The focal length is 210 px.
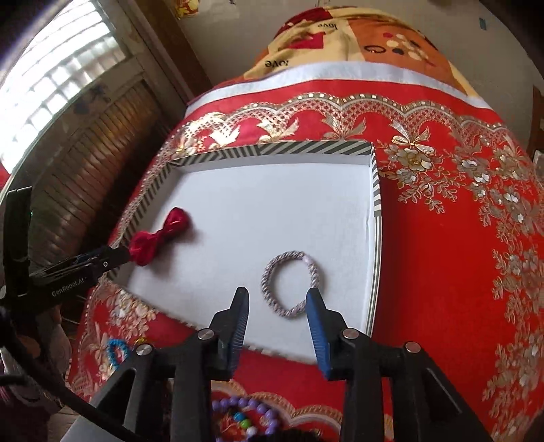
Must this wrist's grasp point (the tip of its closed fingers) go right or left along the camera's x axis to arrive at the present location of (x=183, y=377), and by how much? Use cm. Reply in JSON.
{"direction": "left", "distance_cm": 3.0}

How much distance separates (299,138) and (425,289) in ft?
0.880

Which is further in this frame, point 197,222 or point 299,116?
point 299,116

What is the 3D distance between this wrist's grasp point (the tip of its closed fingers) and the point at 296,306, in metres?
0.051

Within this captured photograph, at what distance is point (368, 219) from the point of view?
196 millimetres

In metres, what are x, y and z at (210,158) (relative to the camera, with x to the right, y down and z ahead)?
(-0.096, -0.128, 0.294)

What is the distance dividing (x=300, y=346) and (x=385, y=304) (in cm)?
8.1

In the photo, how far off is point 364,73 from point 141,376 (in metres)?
0.447

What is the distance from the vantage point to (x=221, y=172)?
0.304 m

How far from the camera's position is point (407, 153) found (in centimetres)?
22.5

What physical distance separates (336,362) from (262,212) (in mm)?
196

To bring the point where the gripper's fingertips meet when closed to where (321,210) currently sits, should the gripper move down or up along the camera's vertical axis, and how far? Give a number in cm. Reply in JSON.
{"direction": "up", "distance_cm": 6.9}

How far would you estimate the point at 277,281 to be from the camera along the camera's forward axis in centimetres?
19.4

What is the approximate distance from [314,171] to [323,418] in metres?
0.265

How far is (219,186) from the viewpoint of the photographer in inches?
11.37

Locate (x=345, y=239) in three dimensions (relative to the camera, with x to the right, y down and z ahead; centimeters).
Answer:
(6.9, -0.2, 19.5)

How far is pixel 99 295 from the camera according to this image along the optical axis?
10.91 inches

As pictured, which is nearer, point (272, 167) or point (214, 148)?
point (272, 167)

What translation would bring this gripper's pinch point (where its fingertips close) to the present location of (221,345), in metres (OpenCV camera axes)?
(-0.021, 0.004, -0.057)

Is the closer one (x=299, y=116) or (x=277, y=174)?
(x=277, y=174)

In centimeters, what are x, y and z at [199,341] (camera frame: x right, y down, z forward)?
(-2.9, 3.9, 7.2)

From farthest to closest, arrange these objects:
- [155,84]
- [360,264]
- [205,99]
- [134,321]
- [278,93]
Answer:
1. [155,84]
2. [205,99]
3. [278,93]
4. [134,321]
5. [360,264]

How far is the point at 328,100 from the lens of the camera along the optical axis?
0.277 metres

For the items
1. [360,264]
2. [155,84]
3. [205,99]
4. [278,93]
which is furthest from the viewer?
[155,84]

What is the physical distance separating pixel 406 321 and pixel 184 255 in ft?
0.831

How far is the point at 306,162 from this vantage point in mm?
257

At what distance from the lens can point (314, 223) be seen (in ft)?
0.701
